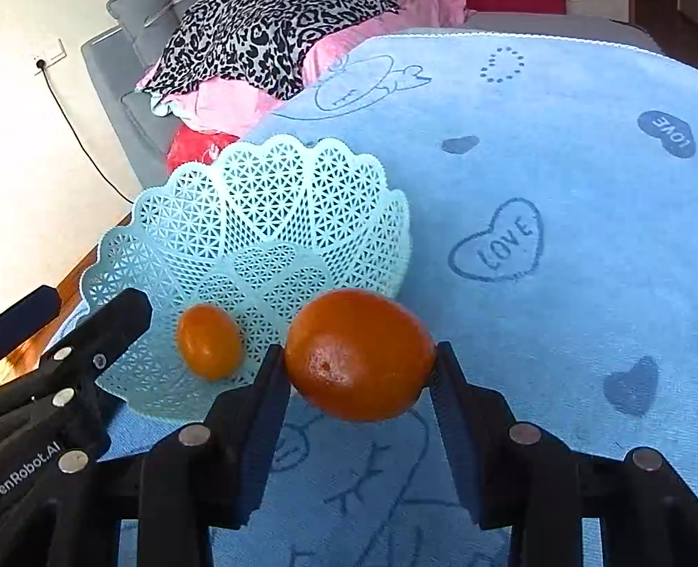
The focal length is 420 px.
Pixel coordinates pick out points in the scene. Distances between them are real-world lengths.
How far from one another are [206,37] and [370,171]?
1.480m

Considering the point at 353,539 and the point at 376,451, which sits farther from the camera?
the point at 376,451

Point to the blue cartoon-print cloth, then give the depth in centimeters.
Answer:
(603, 179), 27.7 centimeters

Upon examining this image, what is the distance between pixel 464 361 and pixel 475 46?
0.419 meters

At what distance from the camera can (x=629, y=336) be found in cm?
19.7

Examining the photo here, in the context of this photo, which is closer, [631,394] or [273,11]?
[631,394]

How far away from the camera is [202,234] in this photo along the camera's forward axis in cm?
30.8

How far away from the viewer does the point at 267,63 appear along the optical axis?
3.504 feet

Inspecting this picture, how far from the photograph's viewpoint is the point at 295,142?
291 mm

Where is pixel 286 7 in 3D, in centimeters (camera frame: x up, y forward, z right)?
(85.2, 109.6, -20.2)

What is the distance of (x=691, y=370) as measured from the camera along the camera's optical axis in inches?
6.72

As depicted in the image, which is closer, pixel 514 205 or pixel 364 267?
pixel 364 267

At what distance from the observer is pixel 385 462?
0.190 m

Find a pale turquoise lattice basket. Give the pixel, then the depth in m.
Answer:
[295, 193], 0.304 m

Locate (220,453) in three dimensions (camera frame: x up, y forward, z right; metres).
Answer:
(-0.032, 0.071, -0.024)

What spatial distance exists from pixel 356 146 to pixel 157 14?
1.560 meters

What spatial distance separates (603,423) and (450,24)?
84.14 inches

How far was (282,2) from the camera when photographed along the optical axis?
111.8 centimetres

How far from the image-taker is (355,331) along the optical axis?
103 millimetres
